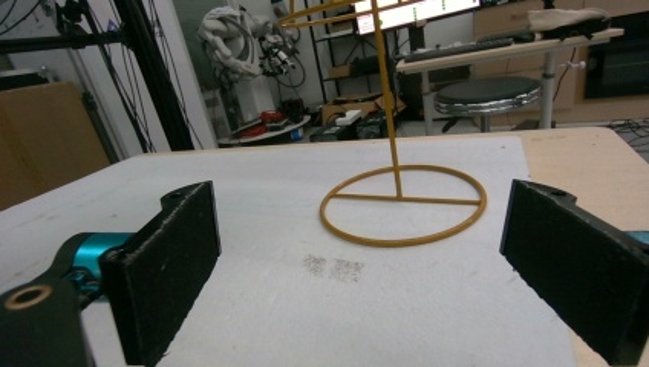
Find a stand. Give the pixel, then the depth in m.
<392, 130>, 0.30 m
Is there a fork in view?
Nope.
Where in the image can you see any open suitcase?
I can't see the open suitcase here.
